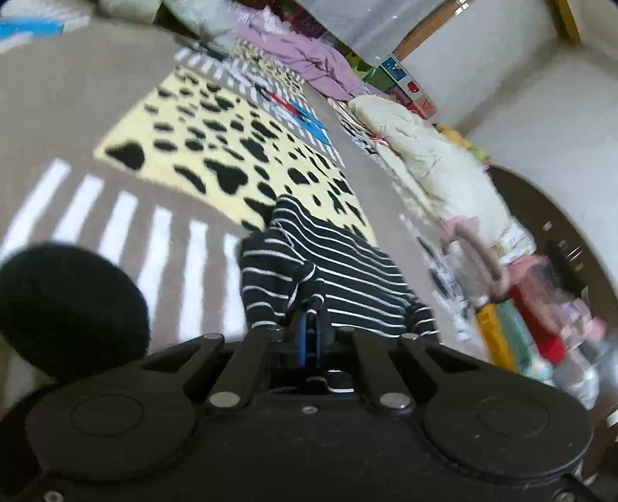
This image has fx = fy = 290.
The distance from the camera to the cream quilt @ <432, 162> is 88.6 cm.
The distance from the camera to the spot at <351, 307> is 20.1 cm.
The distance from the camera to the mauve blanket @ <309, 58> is 94.1 cm.
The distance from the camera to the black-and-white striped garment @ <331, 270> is 20.6 cm.
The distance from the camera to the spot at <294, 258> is 18.1 cm.
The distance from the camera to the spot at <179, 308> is 12.3 cm.
